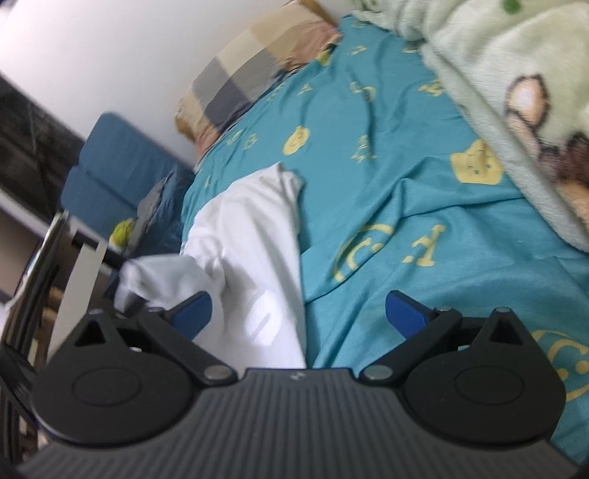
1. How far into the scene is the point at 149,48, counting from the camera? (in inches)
The camera is 37.6in from the point at 149,48.
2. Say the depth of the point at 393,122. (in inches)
It's 15.6in away.
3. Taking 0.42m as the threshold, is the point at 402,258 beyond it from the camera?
No.
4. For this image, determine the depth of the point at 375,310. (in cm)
About 23.4cm from the camera.
